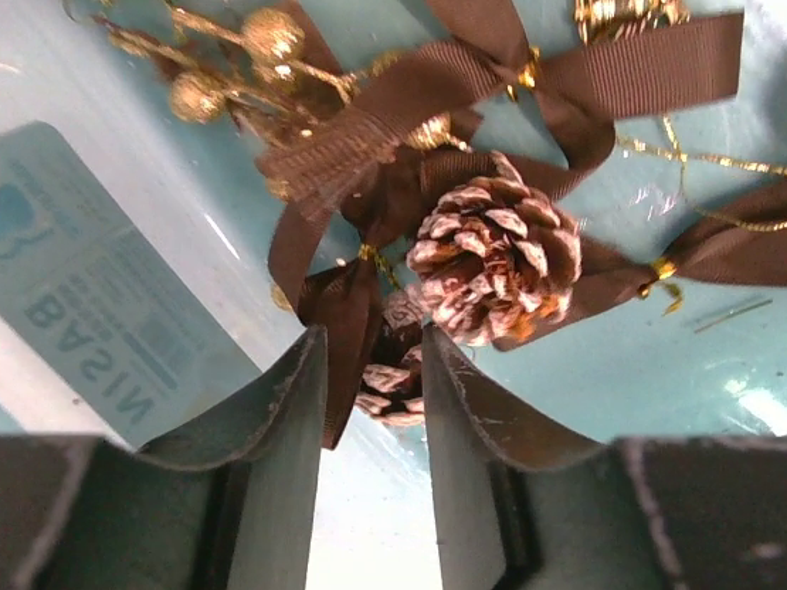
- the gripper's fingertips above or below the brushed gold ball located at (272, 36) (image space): below
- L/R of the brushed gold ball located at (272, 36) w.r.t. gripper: left
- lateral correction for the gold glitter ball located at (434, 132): right: 15 mm
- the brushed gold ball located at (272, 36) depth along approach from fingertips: 42 mm
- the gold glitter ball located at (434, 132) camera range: 138 mm
